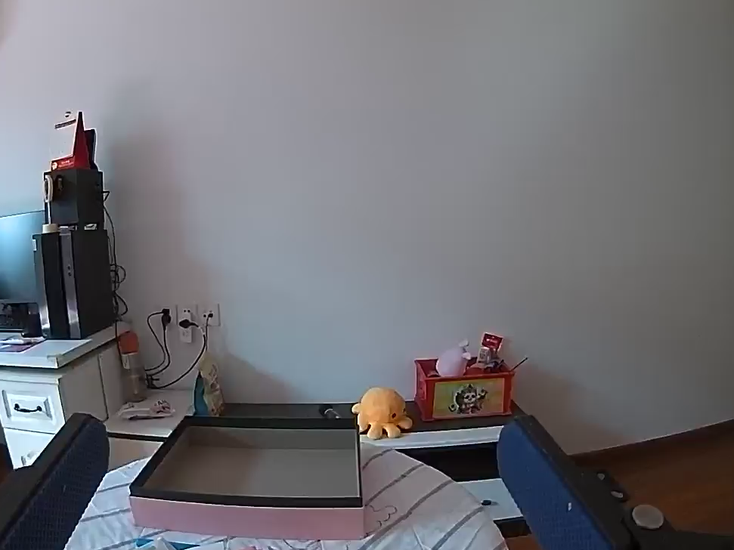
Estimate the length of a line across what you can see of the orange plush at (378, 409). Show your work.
Actual span ≈ 17.2 cm
Edge pixels: (371, 388), (389, 437)
Span in the image = √((389 - 371)² + (437 - 388)²) = 52 px
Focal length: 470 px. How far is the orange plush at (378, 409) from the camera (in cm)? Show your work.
Distance = focal length · actual span / span in the image = 470 · 17.2 / 52 = 155.5 cm
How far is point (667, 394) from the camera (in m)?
1.657
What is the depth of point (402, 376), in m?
1.732
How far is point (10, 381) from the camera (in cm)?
126.0
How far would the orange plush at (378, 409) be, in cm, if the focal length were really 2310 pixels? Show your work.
Distance = focal length · actual span / span in the image = 2310 · 17.2 / 52 = 764.1 cm
